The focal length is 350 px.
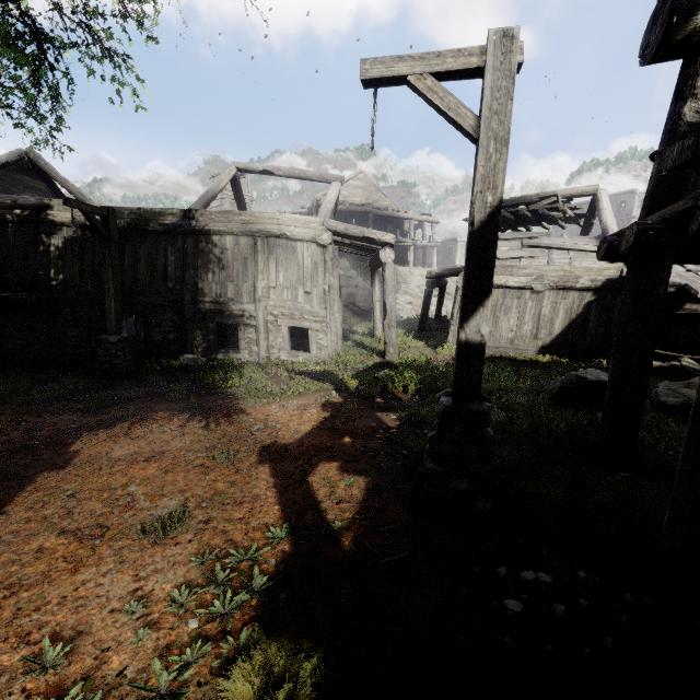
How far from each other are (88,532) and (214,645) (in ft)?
7.06

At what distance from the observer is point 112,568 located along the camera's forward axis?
310cm

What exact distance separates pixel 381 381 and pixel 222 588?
6404 mm

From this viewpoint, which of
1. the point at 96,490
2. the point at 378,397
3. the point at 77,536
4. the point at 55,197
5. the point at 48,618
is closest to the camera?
the point at 48,618

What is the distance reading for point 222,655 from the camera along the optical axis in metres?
2.30

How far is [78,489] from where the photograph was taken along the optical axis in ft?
14.6

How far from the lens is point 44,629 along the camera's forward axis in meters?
2.52

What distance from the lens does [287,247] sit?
1188 cm

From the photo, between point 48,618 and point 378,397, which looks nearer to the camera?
point 48,618

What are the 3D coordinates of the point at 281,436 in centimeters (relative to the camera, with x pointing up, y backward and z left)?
(-149, -600, 117)

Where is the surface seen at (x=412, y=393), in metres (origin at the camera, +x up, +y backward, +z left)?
(-1.02, -8.30, -1.49)

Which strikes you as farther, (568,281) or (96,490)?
(568,281)

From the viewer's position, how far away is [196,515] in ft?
12.7

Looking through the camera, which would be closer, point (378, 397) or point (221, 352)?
point (378, 397)

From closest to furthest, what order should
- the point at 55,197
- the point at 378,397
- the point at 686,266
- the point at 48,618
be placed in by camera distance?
the point at 48,618 → the point at 378,397 → the point at 686,266 → the point at 55,197

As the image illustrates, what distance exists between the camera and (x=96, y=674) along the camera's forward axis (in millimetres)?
2203

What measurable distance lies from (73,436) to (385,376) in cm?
665

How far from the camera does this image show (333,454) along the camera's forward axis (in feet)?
17.2

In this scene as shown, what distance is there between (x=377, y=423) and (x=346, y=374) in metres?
3.69

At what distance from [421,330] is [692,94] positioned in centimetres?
1522

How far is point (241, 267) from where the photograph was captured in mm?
11922

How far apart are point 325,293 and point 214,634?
10349 mm

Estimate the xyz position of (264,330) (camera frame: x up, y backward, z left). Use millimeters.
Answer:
(660, -12062, 2959)
